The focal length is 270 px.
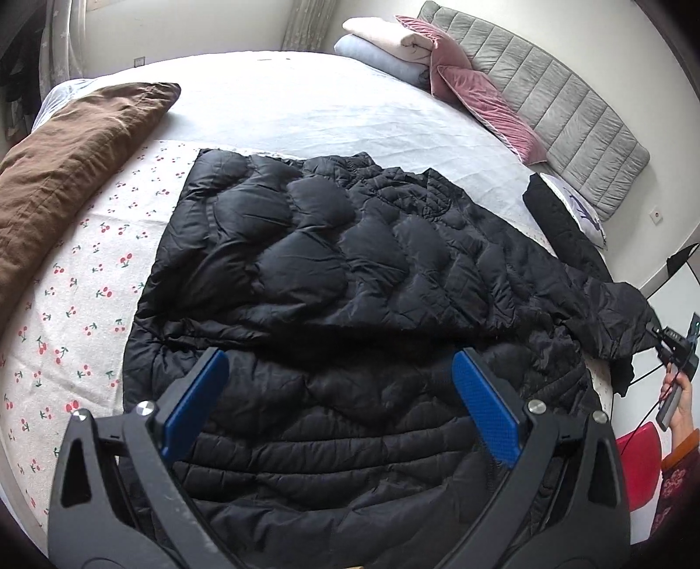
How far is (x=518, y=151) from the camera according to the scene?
88.0 cm

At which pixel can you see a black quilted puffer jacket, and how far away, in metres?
[350, 272], 0.210 metres

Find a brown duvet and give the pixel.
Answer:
[65, 174]

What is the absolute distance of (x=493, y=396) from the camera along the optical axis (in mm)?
76

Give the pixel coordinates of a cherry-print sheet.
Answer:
[88,306]

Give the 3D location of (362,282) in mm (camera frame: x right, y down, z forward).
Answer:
(18, 2, 206)

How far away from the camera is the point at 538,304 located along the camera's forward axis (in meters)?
0.278

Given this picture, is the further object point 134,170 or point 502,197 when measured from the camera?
point 502,197

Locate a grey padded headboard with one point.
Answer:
[568,109]

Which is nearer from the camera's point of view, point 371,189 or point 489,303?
point 489,303

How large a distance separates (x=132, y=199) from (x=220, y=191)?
0.145 meters

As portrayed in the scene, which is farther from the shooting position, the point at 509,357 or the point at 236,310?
the point at 509,357

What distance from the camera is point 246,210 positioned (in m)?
0.203

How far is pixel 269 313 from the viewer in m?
0.176

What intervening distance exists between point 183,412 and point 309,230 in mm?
170

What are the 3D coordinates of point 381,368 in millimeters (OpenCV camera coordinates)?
(31, 66, 190)

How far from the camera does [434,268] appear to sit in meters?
0.243

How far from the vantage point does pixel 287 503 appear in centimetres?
12.3

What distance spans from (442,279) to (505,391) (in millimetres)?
177

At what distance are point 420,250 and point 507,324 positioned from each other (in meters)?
0.124

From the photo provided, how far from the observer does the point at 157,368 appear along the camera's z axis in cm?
14.1
